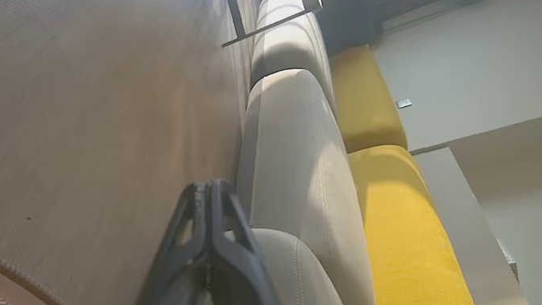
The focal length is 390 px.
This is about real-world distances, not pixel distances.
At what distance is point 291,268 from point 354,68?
7.205ft

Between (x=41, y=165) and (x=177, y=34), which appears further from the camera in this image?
(x=177, y=34)

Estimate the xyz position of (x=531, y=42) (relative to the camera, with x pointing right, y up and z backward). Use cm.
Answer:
(178.0, 76.2, -288.6)

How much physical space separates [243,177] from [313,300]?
684mm

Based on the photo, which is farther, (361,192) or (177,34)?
(361,192)

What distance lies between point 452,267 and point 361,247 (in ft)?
1.729

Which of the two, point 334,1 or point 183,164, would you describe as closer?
point 183,164

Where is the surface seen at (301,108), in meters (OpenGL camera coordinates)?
(0.109, 0.171, -1.509)

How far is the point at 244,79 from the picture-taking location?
1918 millimetres

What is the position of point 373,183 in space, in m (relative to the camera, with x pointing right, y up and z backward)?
(0.445, -0.134, -1.823)

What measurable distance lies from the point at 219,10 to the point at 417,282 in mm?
1444

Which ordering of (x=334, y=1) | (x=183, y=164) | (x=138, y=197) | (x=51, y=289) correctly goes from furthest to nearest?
(x=334, y=1) → (x=183, y=164) → (x=138, y=197) → (x=51, y=289)

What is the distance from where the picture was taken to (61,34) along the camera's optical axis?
2.480 ft

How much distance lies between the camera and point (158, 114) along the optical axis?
3.402ft

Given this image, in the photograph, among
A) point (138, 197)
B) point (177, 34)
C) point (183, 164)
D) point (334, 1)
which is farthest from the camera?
point (334, 1)

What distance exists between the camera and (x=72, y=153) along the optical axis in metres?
0.694

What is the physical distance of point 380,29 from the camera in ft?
11.563

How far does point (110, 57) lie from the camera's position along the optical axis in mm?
896

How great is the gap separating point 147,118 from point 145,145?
0.273ft

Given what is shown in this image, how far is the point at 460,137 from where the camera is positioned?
97.16 inches

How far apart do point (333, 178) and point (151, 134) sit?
587 millimetres

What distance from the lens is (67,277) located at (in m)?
0.609

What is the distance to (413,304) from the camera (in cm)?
149.4
